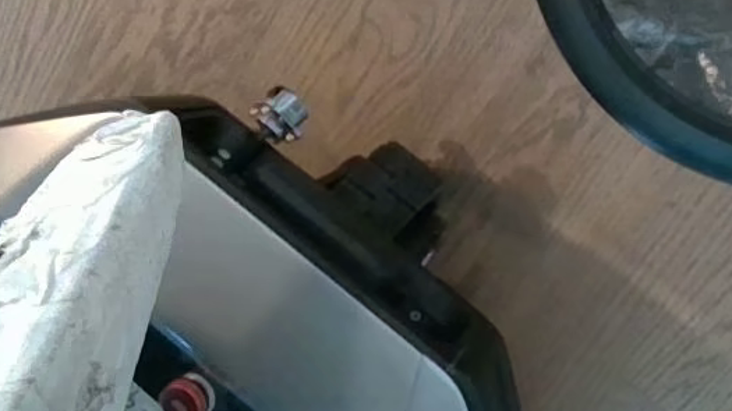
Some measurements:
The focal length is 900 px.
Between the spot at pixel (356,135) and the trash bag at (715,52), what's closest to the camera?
The trash bag at (715,52)
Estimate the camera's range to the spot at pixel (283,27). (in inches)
28.1 in
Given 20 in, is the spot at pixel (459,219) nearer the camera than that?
No
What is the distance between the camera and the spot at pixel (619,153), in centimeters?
63.4 cm
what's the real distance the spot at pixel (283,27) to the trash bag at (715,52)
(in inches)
17.5 in
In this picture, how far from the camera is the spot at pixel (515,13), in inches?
25.4 in
